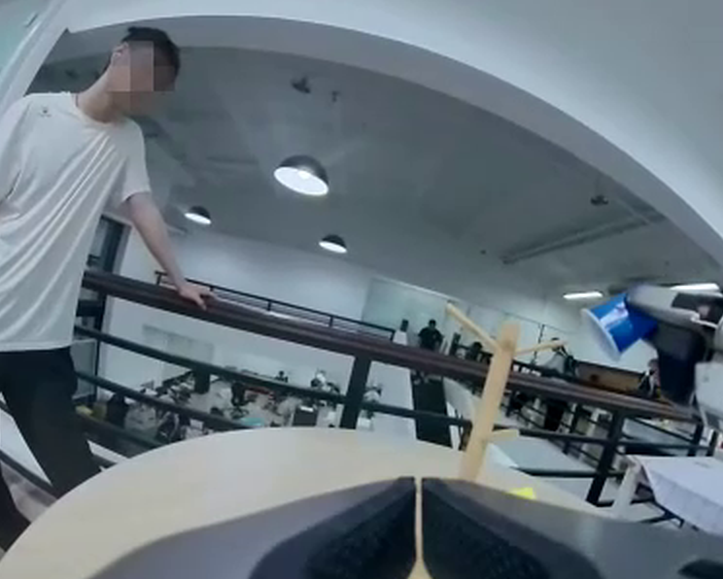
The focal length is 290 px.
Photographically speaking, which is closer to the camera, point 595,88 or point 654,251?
point 595,88

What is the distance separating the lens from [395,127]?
347.9 cm

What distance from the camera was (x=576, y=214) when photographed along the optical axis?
378.1cm

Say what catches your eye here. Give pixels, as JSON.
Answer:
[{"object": "tree", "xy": [484, 393]}]

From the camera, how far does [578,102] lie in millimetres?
1031

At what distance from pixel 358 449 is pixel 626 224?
493.4 centimetres

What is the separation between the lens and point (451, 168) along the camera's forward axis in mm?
3938

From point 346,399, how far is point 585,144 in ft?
5.14

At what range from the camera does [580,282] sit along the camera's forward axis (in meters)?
5.41

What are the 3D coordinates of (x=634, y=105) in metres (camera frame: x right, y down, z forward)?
(1.381, -1.078, 1.063)

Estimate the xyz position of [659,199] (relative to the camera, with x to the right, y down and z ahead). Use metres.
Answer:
(1.613, -0.591, 1.124)

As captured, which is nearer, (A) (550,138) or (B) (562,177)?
(A) (550,138)

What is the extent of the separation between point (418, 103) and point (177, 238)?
5.62m

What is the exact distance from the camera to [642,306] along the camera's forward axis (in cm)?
21.0

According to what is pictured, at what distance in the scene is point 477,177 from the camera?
12.940 feet

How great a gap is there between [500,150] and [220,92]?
3541 mm

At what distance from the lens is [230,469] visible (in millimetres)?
442

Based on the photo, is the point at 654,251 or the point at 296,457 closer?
the point at 296,457
